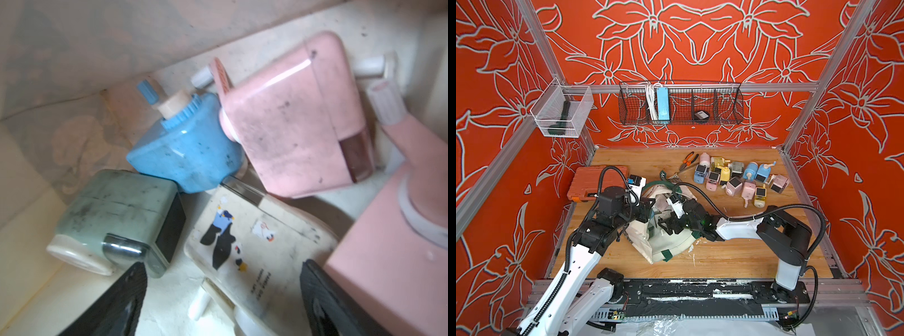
how far left or right do the fingers have to go to be in line with the white pencil sharpener at [253, 247]
Measure in centimeters. Positive means right.
Answer:
+1.7
How far forward, along the gripper's axis, is the white pencil sharpener at [253, 247] from the tips of the jaws, in centimeters?
Answer:
2.2
